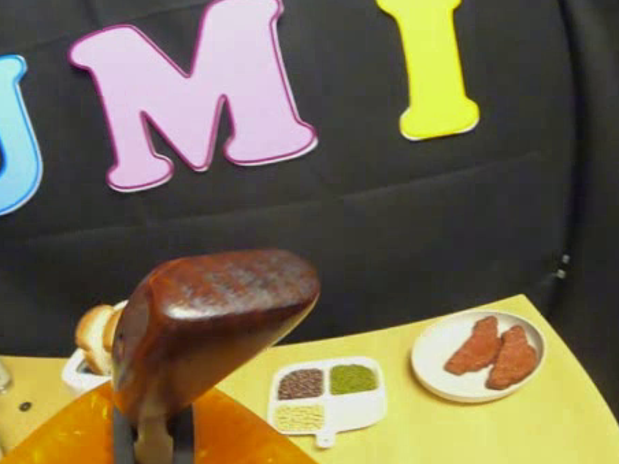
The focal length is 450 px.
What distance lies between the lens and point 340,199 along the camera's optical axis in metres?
0.736

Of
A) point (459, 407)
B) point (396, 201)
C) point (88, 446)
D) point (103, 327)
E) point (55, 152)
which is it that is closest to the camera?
point (88, 446)

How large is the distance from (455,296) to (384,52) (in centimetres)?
53.7

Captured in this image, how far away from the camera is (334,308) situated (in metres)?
0.819

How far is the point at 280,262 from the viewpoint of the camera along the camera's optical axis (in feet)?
0.259

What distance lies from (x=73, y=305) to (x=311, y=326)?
0.455 m

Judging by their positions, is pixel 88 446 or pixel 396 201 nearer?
pixel 88 446

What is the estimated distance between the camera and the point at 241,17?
1.937 feet

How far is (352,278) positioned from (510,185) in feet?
1.217

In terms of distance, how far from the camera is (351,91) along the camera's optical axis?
670 mm

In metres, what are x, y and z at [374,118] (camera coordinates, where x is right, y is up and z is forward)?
(0.115, 0.201, 0.694)

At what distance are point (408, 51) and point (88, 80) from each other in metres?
0.529

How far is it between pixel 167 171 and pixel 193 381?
63.3 cm

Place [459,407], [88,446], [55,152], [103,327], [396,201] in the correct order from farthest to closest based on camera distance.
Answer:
[396,201] → [55,152] → [459,407] → [103,327] → [88,446]

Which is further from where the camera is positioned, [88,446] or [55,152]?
[55,152]

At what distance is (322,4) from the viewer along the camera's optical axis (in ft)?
1.995

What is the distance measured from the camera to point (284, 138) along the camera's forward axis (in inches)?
26.78

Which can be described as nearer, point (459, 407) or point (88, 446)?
point (88, 446)

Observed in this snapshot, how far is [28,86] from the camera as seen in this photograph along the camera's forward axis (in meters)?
0.560

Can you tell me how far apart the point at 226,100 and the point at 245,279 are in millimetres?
624

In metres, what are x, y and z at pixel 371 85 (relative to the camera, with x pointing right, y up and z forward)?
(0.114, 0.257, 0.673)

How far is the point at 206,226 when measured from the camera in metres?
0.713

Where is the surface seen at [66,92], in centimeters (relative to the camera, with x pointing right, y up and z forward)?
(-37.3, 25.2, 58.0)
